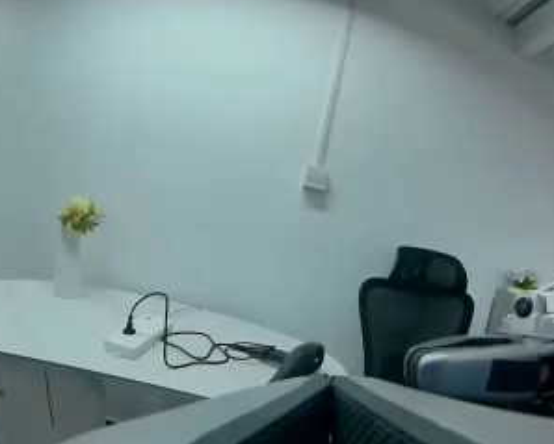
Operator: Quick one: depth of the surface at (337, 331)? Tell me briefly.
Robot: About 1.034 meters from the camera.
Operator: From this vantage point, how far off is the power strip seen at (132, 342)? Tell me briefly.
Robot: Its depth is about 0.635 meters.
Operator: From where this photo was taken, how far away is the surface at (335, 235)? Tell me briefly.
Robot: Looks like 1.053 meters.
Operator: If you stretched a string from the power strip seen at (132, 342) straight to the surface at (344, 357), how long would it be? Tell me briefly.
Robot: I'd say 0.779 meters.
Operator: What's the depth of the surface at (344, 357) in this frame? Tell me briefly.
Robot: Looks like 1.028 meters.
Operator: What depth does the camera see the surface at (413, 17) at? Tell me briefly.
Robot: Around 1.075 meters.
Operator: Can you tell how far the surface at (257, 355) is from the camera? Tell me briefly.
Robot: Depth: 0.732 meters.
